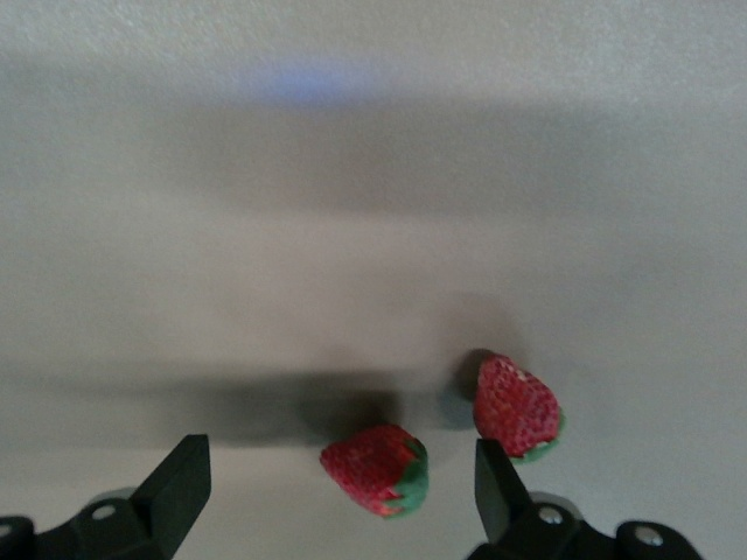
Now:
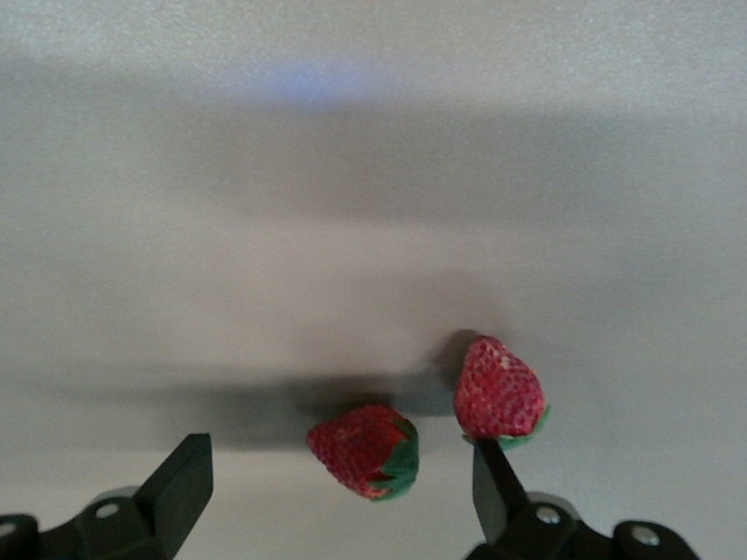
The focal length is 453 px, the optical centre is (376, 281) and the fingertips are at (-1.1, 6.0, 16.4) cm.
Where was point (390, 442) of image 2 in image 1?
[401, 462]
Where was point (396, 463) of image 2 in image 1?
[407, 483]
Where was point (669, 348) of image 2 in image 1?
[668, 348]
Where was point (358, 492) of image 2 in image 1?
[371, 511]
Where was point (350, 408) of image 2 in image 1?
[361, 425]
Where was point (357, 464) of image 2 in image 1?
[370, 485]
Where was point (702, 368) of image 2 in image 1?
[700, 368]
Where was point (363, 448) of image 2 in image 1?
[376, 468]
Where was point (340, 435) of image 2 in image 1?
[353, 456]
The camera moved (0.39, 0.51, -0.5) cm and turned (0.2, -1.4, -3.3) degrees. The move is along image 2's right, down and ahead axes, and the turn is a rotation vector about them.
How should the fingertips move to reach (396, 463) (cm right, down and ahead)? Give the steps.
Same point in image 1: (407, 483)
Lens distortion: small
Corrected for the turn = (407, 483) rotated by (-0.2, 1.4, 3.3) degrees = (406, 487)
Shift in y = 487 - 463 = 24 px
Pixels from centre = 487 - 281 = 206 px
Depth = (focal length * move down - pixels from centre * move ahead) / shift = (453 * 0.51 - 206 * (-0.5)) / 24 = (231.03 - (-103)) / 24 = 334.03 / 24 = 13.9 cm
Right of the camera = (x - centre x) * depth / focal length = (396 - 376) * 13.9 / 453 = 0.6 cm
Down from the camera = (y - centre y) * depth / focal length = (463 - 281) * 13.9 / 453 = 5.6 cm
From the fingertips = (right, down, depth) - fingertips = (0.6, 5.6, 13.9) - (-1.1, 6.0, 16.4) = (1.7, -0.4, -2.5) cm
Between the fingers? yes
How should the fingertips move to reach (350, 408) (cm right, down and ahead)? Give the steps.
Same point in image 1: (361, 425)
Lens distortion: small
Corrected for the turn = (361, 425) rotated by (-0.2, 1.4, 3.3) degrees = (364, 426)
Shift in y = 426 - 408 = 18 px
Pixels from centre = 426 - 281 = 145 px
Depth = (focal length * move down - pixels from centre * move ahead) / shift = (453 * 0.51 - 145 * (-0.5)) / 18 = (231.03 - (-72.5)) / 18 = 303.53 / 18 = 16.9 cm
Right of the camera = (x - centre x) * depth / focal length = (350 - 376) * 16.9 / 453 = -1.0 cm
Down from the camera = (y - centre y) * depth / focal length = (408 - 281) * 16.9 / 453 = 4.7 cm
From the fingertips = (right, down, depth) - fingertips = (-1.0, 4.7, 16.9) - (-1.1, 6.0, 16.4) = (0.1, -1.3, 0.5) cm
Between the fingers? maybe
